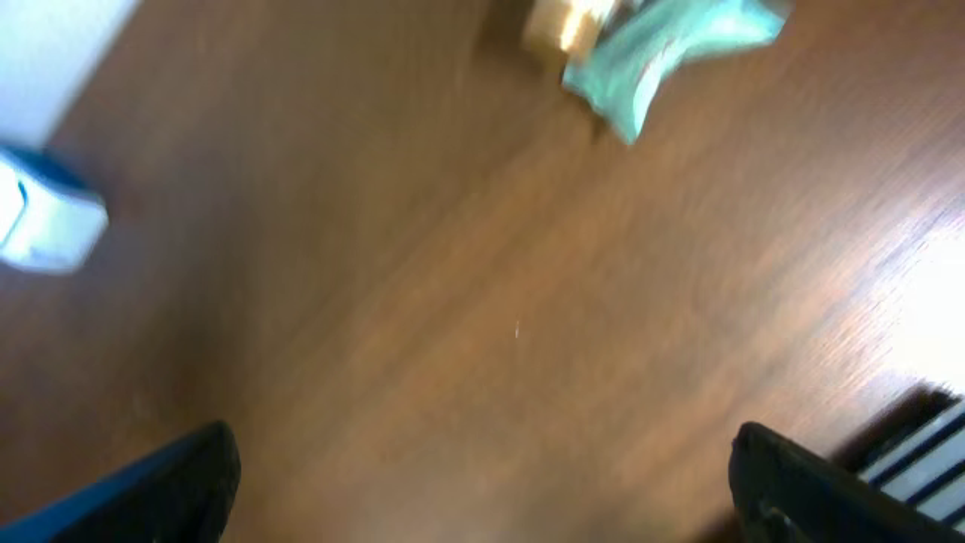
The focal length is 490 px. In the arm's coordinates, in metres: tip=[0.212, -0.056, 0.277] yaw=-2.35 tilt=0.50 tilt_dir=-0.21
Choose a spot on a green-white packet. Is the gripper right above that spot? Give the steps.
Green-white packet: at (679, 30)
Where the gripper would land: (586, 311)
Offset right in the picture: about 0.063 m
Offset up in the picture: about 0.200 m
Picture right, in the arm's axes = (cos(yaw), sin(yaw)) = (cos(-2.35), sin(-2.35)) = (-0.703, -0.711)
Picture up, in the arm's axes = (-sin(yaw), cos(yaw)) = (0.711, -0.703)
Move = offset right * picture right + offset up * picture up = 0.063 * (-0.703, -0.711) + 0.200 * (0.711, -0.703) = (0.098, -0.185) m
New position = tip + move = (0.212, -0.056) + (0.098, -0.185) = (0.310, -0.241) m
Length of the move = sqrt(0.098^2 + (-0.185)^2) = 0.209 m
Lined up (within 0.02 m)? 0.209 >= 0.02, so no
